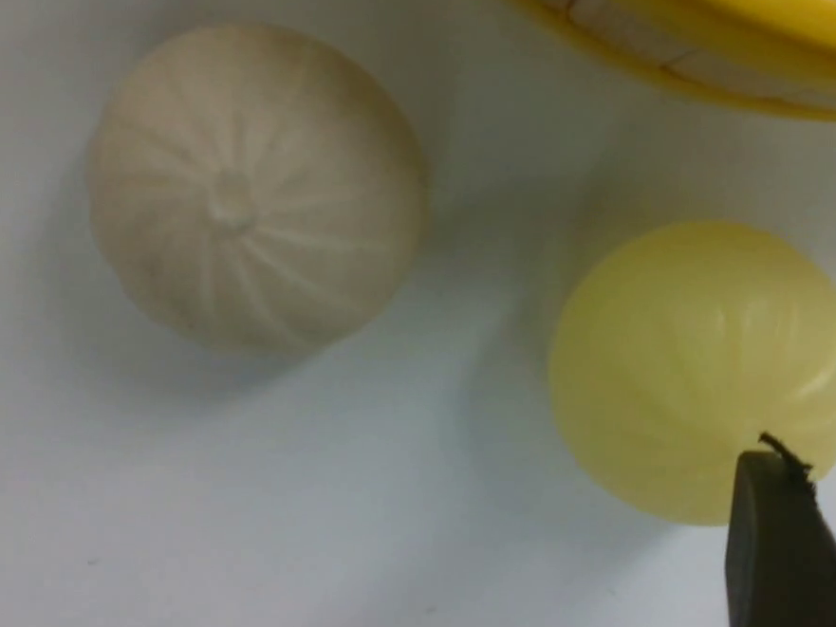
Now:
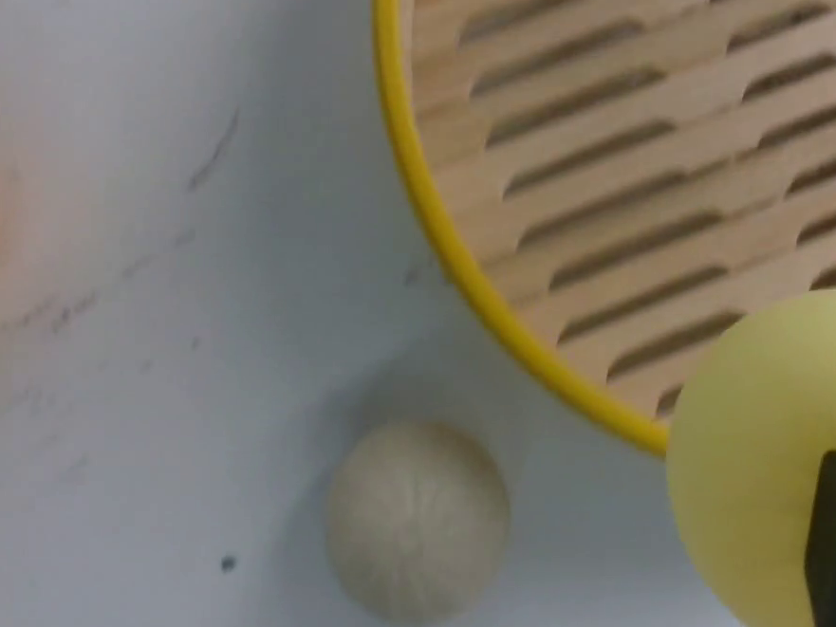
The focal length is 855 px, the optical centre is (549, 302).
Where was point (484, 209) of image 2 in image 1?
out of view
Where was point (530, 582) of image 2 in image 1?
[454, 309]
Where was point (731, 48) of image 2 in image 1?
out of view
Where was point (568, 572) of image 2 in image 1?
[512, 295]
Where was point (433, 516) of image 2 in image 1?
[271, 170]
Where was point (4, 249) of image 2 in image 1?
out of view
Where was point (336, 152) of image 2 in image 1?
out of view
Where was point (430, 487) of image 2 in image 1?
[265, 120]
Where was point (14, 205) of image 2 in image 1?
out of view
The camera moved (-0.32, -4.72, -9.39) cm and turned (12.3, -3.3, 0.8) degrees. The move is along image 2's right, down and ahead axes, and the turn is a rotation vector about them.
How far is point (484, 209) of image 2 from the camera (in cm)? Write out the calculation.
Same point in image 1: out of view, so can't triangulate
Depth ≈ 23.4 cm
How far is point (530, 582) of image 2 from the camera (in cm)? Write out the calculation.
Same point in image 1: (454, 309)
Lens distortion: small
Without the rotation = (454, 309) rotated by (-12.3, 3.3, -0.8) degrees = (503, 496)
Shift in y = 496 - 582 = -86 px
Pixels from centre = 496 - 302 = 194 px
Depth = (focal length × move down - pixels from centre × move ahead) / shift = (855 × (-4.72) - 194 × (-9.39)) / (-86) = (-4035.6 - (-1821.66)) / (-86) = -2213.94 / (-86) = 25.7 cm
